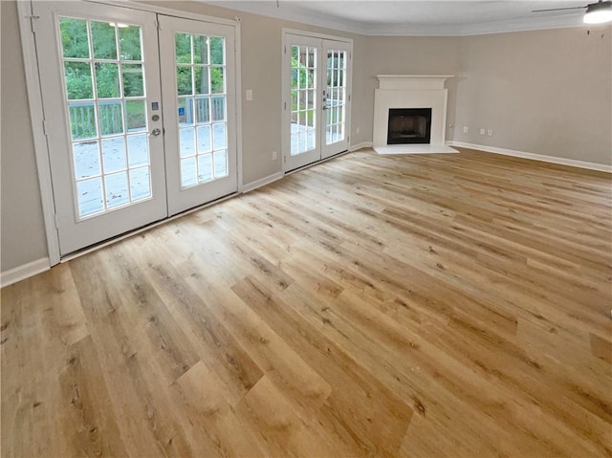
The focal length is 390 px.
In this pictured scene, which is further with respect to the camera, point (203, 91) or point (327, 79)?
point (327, 79)

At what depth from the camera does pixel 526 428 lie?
1.76 m

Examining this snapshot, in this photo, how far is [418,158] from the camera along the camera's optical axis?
716 cm

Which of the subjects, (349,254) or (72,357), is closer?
(72,357)

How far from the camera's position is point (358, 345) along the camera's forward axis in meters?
2.31

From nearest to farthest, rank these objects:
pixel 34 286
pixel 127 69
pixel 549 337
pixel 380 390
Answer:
pixel 380 390 < pixel 549 337 < pixel 34 286 < pixel 127 69

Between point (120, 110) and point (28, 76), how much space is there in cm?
75

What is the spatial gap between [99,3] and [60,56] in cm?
56

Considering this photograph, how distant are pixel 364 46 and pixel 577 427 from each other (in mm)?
7164

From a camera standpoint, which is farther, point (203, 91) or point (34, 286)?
point (203, 91)

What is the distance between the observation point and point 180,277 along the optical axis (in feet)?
9.91

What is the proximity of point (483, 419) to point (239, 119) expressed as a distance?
13.3 feet

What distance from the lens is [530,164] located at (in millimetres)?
6746

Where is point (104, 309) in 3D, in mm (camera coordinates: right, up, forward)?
(-1334, -532, 2607)

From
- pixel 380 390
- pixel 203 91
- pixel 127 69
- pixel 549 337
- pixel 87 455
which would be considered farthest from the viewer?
pixel 203 91

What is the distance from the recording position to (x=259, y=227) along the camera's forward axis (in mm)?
4004

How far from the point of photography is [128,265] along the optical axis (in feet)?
10.5

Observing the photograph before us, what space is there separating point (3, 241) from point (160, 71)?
1.97 metres

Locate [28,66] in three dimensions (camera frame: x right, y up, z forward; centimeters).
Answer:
(-193, 113, 274)

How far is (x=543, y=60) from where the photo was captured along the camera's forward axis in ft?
21.8

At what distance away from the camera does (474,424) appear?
179 centimetres

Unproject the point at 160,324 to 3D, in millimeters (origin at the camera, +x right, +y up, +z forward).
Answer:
(-912, -598, 2461)

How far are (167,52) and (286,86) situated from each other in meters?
2.08
